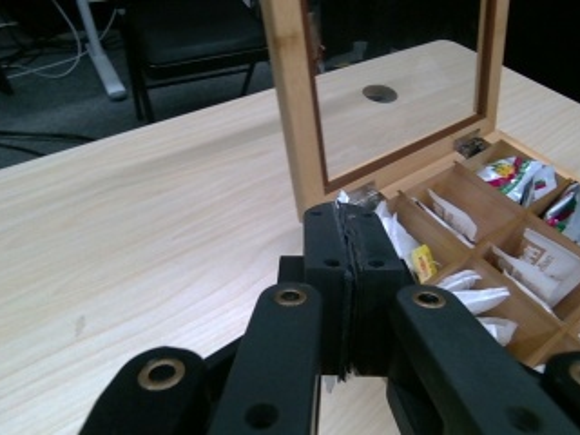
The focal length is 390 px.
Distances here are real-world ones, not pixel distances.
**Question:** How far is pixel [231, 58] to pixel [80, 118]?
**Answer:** Around 798mm

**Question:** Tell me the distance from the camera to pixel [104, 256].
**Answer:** Around 344mm

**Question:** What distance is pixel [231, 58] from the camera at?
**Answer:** Around 1143mm

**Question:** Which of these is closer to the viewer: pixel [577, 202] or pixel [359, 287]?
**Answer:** Pixel [359, 287]

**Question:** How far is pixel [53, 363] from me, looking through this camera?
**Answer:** Around 281mm

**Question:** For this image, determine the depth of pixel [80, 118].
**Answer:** Around 1586mm

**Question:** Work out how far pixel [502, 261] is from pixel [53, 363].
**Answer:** Around 332mm

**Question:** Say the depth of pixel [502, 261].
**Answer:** Around 286mm

